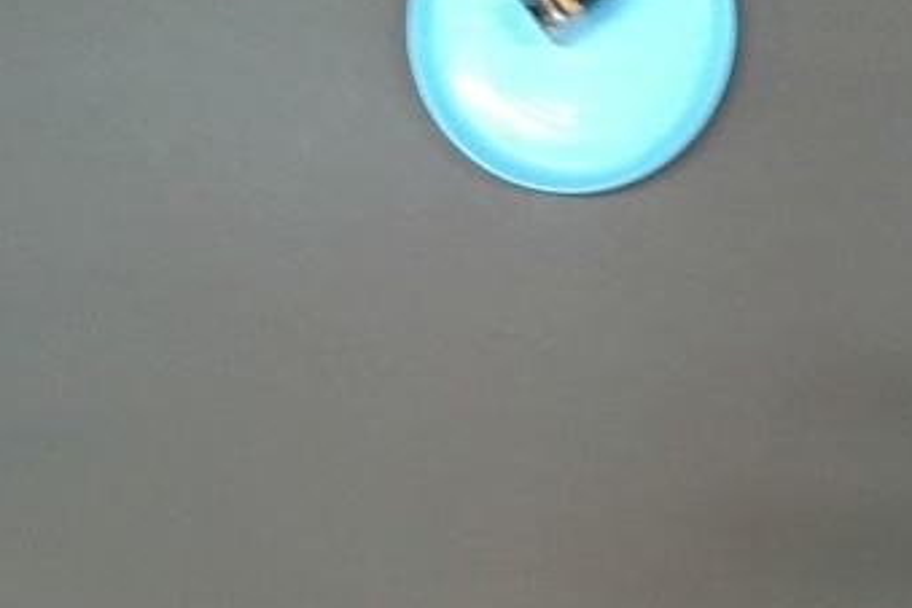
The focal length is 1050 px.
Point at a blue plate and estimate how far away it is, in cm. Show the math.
Position in the image: (579, 117)
Opposite edges: (407, 26), (735, 26)
Apparent size = 735 − 407 = 328 px
True size ≈ 18.9 cm
Distance = focal length × true size / apparent size = 1050 × 18.9 / 328 = 60.5 cm
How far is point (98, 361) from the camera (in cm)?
65.7
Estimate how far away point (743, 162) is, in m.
0.61
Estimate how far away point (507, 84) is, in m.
0.61
